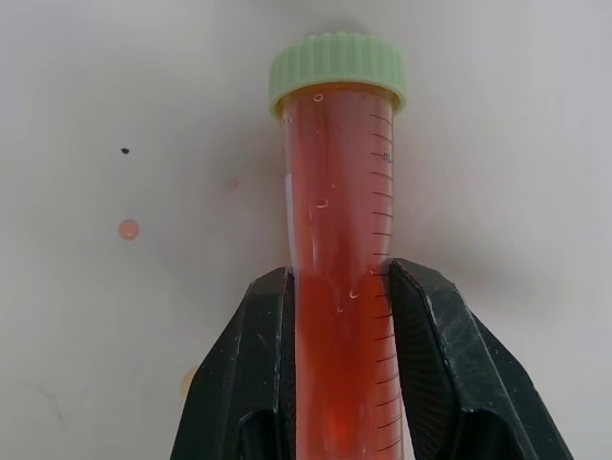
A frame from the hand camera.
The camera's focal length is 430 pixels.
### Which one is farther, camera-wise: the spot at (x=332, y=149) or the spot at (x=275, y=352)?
Farther: the spot at (x=332, y=149)

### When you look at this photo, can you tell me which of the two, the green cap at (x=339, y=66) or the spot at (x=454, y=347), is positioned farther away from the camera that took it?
The green cap at (x=339, y=66) is the more distant one.

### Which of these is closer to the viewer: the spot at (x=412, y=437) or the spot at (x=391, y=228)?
The closer one is the spot at (x=412, y=437).

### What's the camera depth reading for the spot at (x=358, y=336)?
Roughly 0.095 m from the viewpoint.

